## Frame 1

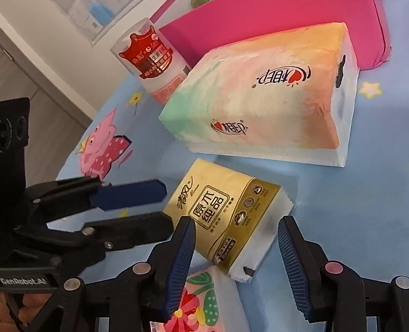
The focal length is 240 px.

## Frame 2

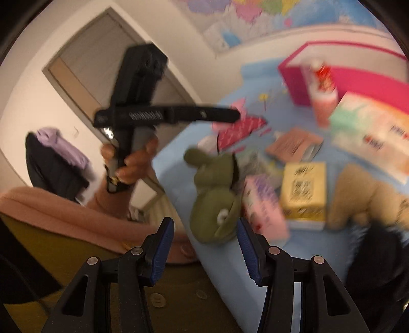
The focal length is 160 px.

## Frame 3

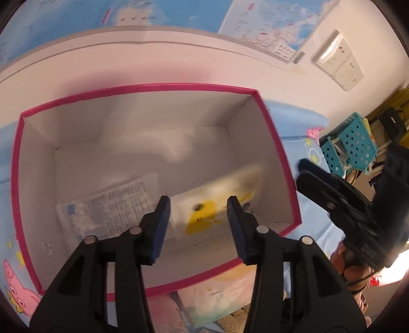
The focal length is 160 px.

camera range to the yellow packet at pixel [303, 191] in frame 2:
13.6 cm
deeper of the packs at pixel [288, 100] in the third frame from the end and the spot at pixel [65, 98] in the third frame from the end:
The spot at pixel [65, 98] in the third frame from the end
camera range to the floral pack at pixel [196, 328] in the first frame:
9.5 cm
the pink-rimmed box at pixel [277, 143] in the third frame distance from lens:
16.3 cm
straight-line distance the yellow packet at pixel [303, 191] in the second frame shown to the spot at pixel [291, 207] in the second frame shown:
2.0 cm
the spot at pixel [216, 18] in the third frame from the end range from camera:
16.7 cm
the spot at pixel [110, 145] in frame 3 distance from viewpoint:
18.4 cm
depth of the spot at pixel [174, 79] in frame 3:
16.8 cm
